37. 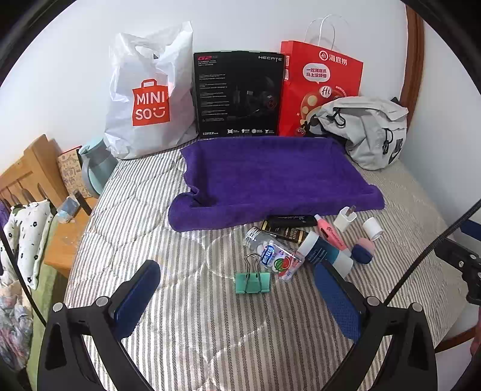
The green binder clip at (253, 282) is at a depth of 8.0 in.
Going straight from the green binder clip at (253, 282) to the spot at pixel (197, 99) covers 15.7 in.
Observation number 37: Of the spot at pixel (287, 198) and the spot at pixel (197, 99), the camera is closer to the spot at pixel (287, 198).
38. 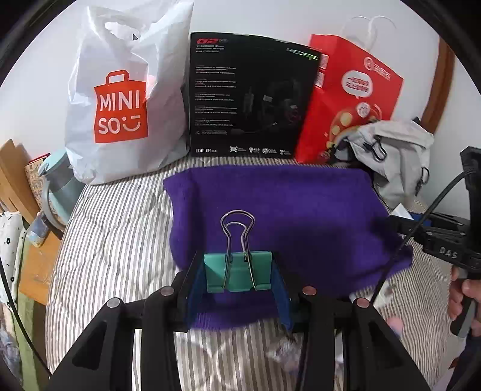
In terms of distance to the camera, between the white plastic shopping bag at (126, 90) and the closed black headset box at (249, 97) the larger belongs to the closed black headset box.
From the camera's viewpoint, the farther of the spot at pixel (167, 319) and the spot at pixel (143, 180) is the spot at pixel (143, 180).
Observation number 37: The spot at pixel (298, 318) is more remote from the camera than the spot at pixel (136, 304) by 4.3 in.
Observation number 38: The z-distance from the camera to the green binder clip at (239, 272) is 4.1 in.
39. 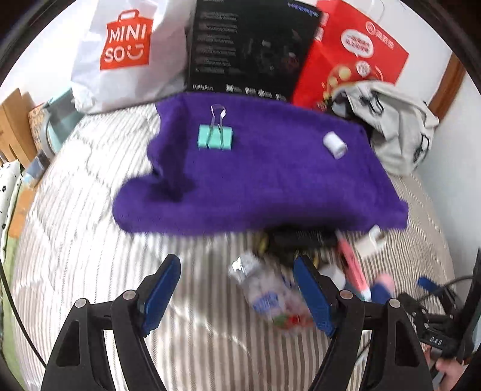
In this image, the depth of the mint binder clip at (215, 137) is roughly 8.5 in.
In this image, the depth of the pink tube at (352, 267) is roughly 6.3 in.
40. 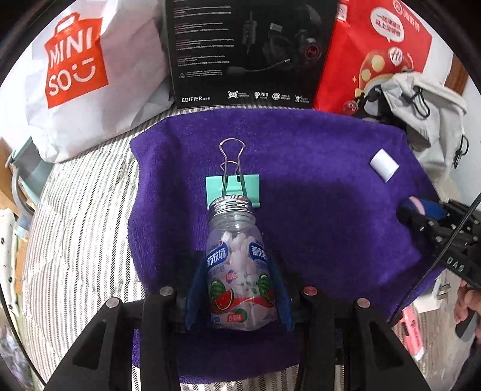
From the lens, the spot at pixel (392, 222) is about 5.7 in away.
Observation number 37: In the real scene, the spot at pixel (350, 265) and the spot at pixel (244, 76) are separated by 16.5 in, point to point.
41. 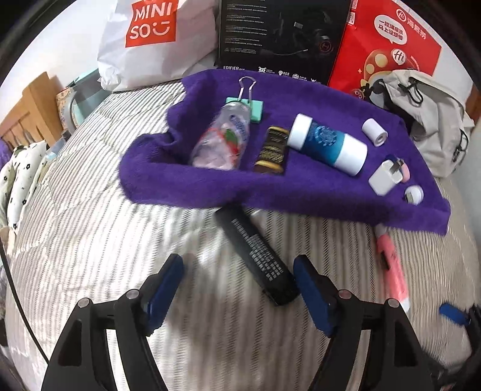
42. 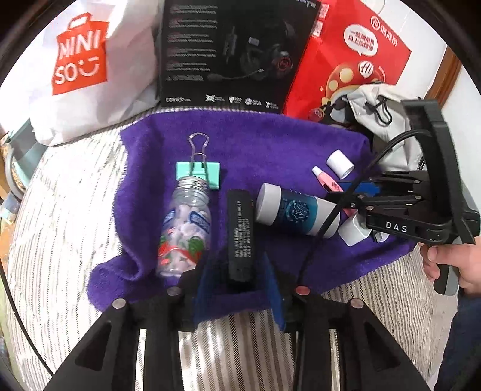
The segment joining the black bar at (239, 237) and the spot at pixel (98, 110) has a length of 9.5 in.
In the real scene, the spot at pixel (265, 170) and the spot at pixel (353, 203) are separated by 4.0 in, point to point.
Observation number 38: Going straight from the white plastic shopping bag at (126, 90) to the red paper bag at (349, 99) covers 13.8 in.
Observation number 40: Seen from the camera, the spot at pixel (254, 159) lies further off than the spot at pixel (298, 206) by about 1.0 in.
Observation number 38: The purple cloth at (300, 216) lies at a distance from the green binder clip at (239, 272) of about 7.3 in.
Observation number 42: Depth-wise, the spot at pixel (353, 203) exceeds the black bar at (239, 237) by 0.8 in.
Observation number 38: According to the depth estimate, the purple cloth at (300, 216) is 10.3 in from the camera.
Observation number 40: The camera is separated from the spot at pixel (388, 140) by 7.4 in.
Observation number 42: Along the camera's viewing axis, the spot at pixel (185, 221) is 4.7 in out.
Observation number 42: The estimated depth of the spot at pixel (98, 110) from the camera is 6.5 in.
